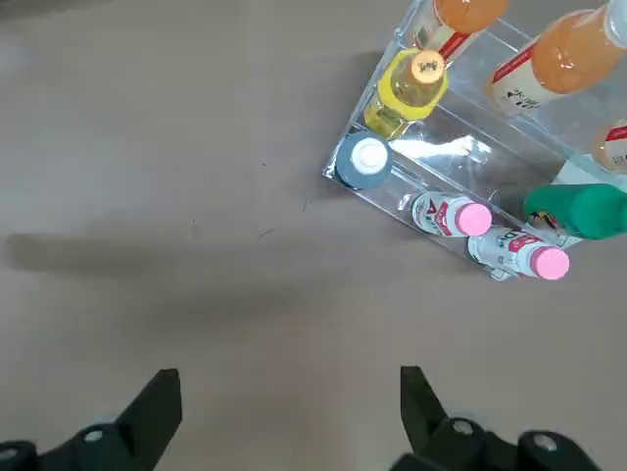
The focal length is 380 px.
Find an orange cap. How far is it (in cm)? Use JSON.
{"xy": [427, 63], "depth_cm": 32.2}
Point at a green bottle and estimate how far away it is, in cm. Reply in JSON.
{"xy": [591, 211], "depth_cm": 41.8}
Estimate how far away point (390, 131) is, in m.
0.495
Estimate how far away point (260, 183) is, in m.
0.644
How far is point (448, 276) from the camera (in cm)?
65.4
